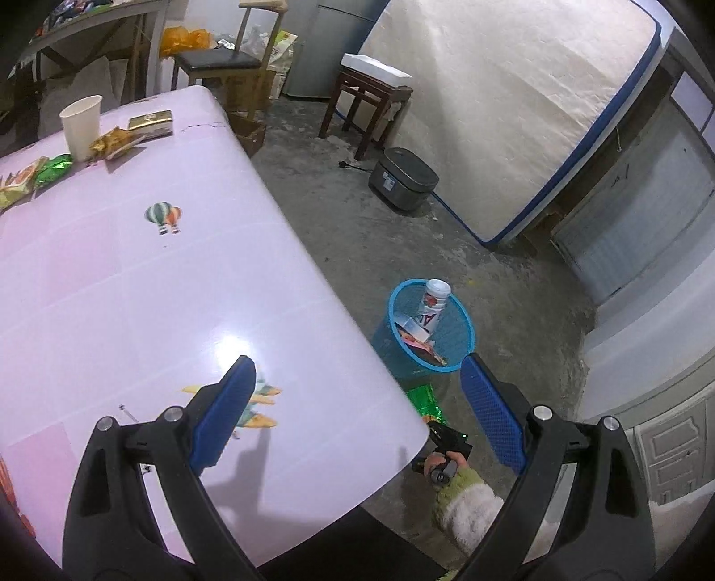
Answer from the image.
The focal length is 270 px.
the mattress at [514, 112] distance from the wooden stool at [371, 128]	726 mm
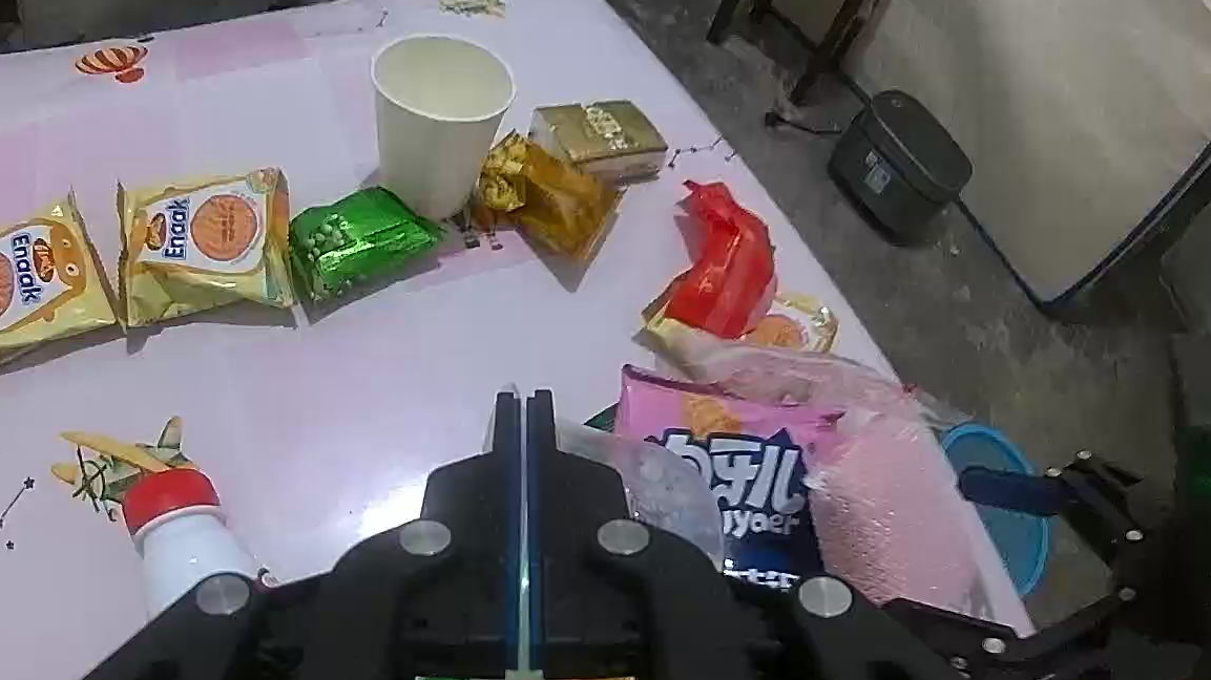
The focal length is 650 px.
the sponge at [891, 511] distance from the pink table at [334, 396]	238 mm
